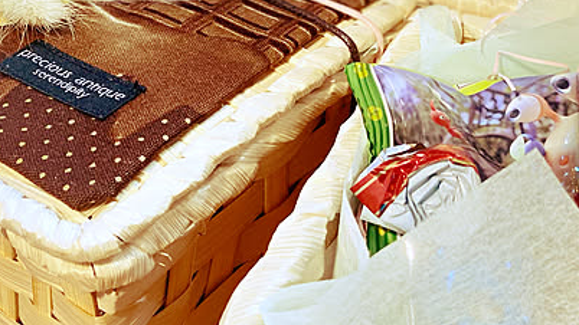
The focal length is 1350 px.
What is the depth value of the fabric label at pixel (69, 79), in centimetres? Answer: about 36.1 centimeters
What is the depth value of the foil candy wrapper at pixel (412, 184), in centimetres? Answer: about 32.9 centimeters
What is the depth value of the wrapped candy at pixel (497, 130), in centimetres? Answer: about 35.1 centimeters
What is the depth value of the spot at pixel (559, 305), in centimetres? Answer: about 30.2 centimeters
What is the depth value of the spot at pixel (65, 112), in centimetres? Answer: about 35.2 centimeters
